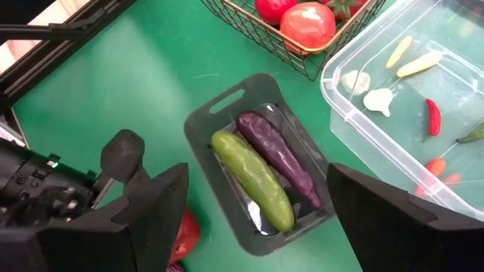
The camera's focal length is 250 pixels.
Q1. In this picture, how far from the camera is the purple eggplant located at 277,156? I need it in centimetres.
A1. about 33.4 centimetres

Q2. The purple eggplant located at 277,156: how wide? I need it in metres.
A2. about 0.033 metres

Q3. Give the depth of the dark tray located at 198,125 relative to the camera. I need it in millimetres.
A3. about 348 millimetres

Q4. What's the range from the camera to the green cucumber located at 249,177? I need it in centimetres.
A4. about 32.5 centimetres

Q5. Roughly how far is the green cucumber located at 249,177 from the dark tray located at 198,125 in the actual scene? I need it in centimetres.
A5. about 10.2 centimetres

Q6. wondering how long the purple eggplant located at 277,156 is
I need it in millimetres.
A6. about 160 millimetres

